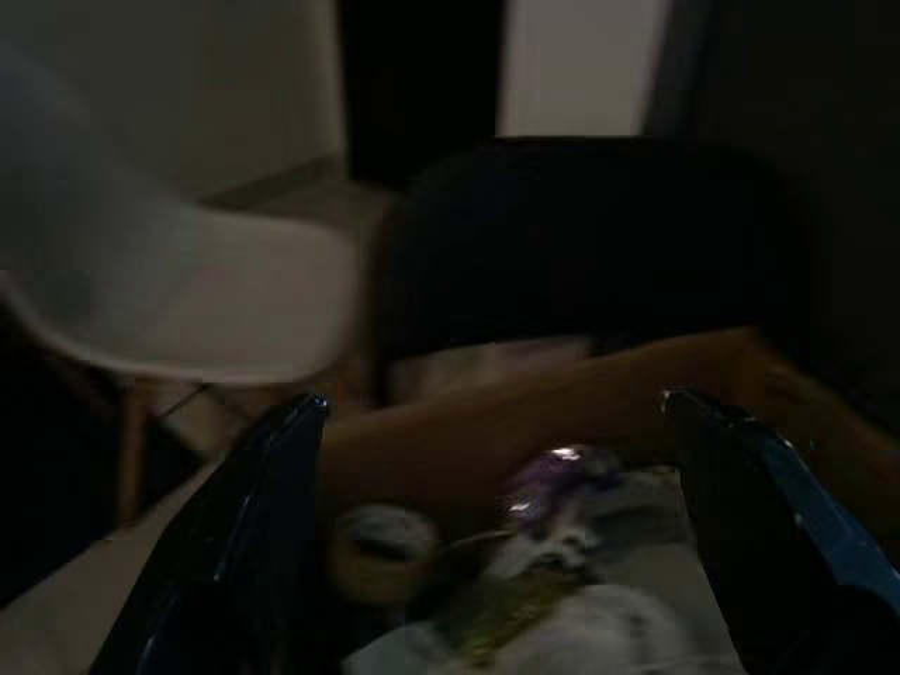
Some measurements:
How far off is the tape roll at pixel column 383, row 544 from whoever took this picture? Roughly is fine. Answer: 41 centimeters
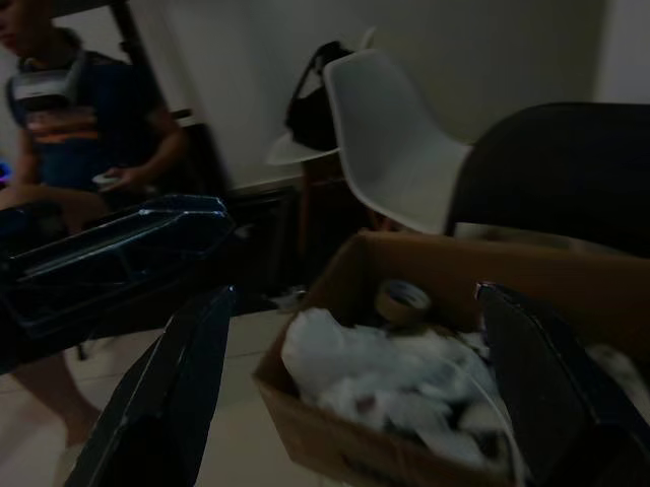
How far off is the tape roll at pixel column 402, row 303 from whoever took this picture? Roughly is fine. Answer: 58 centimeters
